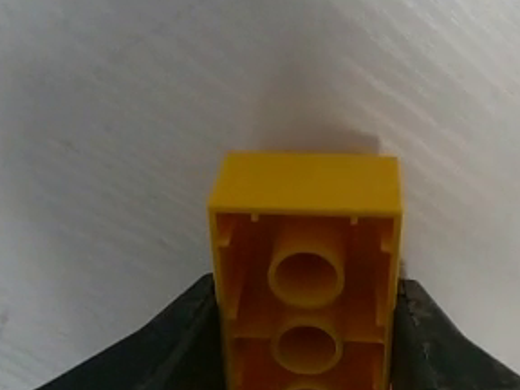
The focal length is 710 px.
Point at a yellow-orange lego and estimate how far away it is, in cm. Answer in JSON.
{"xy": [304, 224], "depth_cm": 11.8}
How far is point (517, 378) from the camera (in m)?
0.09
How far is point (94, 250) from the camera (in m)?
0.15
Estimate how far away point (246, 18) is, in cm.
12.2
